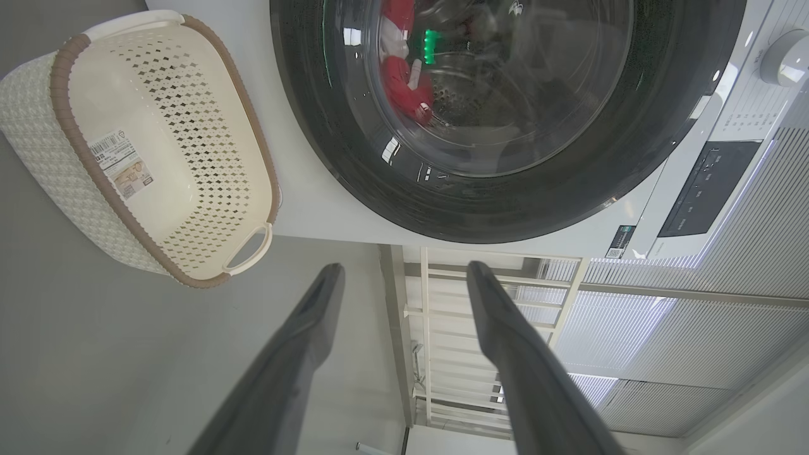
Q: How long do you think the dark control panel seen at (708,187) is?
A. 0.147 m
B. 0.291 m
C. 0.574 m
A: A
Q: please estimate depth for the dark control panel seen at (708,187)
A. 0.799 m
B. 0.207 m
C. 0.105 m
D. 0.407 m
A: D
